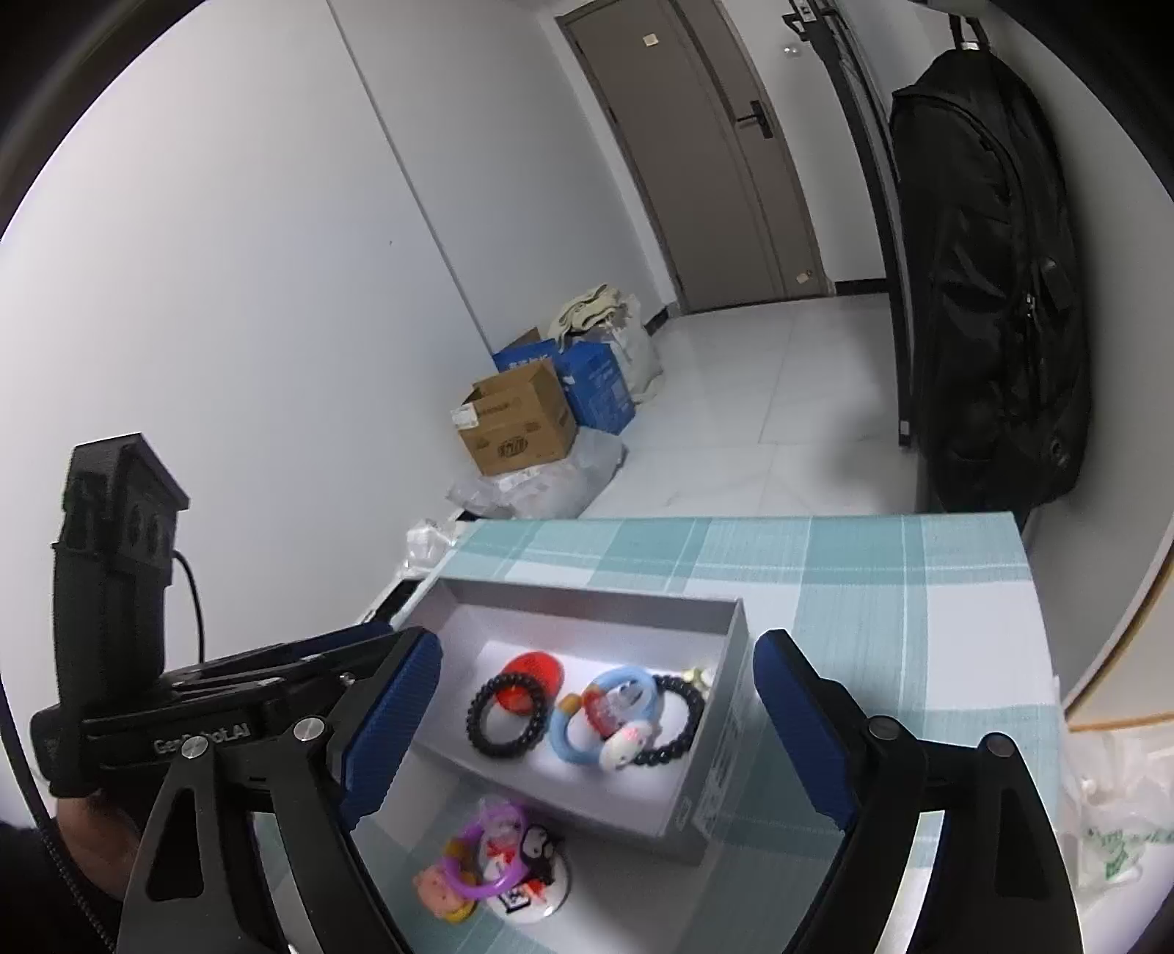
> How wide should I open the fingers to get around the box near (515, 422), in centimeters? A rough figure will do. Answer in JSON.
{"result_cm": 29}
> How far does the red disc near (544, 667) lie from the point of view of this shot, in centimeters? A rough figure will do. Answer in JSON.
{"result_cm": 24}
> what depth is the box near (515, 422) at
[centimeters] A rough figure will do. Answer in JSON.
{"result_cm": 110}
